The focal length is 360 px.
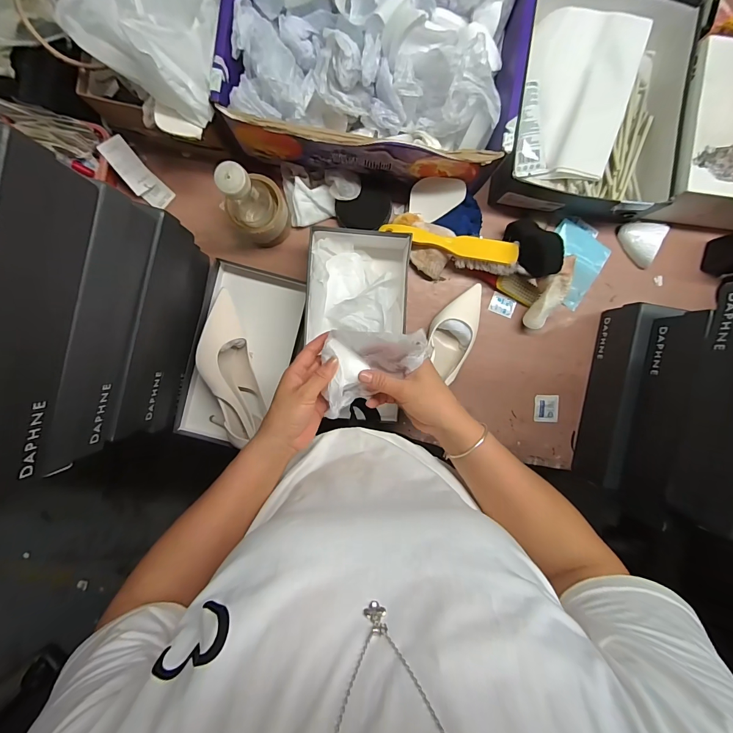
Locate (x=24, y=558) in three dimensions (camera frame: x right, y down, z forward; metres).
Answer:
(-1.219, 0.685, 1.278)

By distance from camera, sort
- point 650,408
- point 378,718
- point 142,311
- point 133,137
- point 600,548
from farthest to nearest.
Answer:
1. point 133,137
2. point 650,408
3. point 142,311
4. point 600,548
5. point 378,718

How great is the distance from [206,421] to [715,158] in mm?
895

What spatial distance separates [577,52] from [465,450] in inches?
26.18

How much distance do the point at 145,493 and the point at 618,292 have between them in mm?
1586

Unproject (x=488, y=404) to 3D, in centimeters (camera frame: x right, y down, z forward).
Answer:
(22.2, 6.8, 64.9)

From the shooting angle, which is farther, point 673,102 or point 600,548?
point 673,102

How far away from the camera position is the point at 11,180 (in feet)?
0.865

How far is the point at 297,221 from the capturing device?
0.611m

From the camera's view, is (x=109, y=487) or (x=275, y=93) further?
(x=109, y=487)

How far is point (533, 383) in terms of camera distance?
0.655 meters

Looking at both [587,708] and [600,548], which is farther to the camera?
[600,548]

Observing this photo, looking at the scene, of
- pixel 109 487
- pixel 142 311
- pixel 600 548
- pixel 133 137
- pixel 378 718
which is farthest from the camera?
pixel 109 487

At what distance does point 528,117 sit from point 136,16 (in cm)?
56.7

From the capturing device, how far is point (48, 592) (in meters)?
1.282

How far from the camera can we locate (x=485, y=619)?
8.25 inches

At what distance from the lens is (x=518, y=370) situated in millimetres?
653

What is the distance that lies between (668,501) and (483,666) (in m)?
0.419

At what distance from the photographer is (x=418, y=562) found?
0.250m

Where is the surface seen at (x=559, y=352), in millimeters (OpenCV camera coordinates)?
(352, -25, 653)

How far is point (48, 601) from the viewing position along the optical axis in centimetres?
127.8

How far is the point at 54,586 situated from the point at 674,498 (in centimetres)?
182.9

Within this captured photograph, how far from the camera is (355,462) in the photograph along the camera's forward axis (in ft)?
1.331
